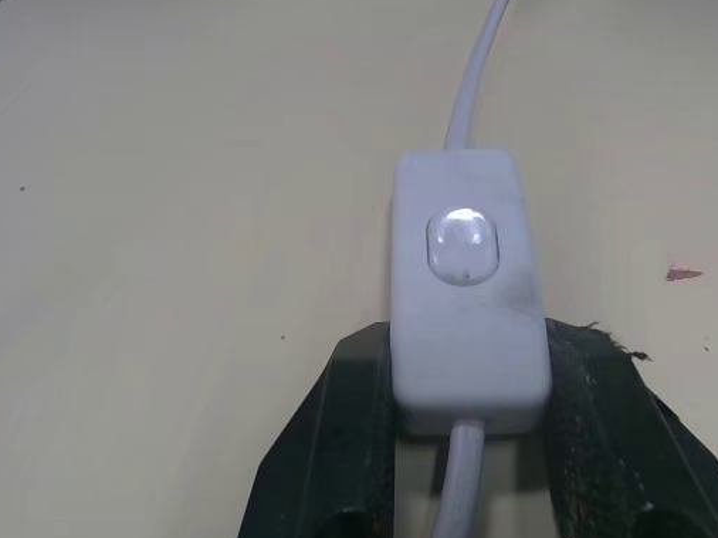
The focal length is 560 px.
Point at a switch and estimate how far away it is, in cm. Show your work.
Pixel: (467, 278)
Opposite edges: (427, 249), (498, 244)
Size in pixels = √((498 − 427)² + (249 − 244)²) = 71 px
Physical size ≈ 1.1 cm
Distance = focal length × physical size ÷ size in pixels = 560 × 1.1 ÷ 71 = 8.7 cm
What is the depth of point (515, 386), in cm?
7.6
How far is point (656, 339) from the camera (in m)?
0.101
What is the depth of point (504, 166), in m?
0.098
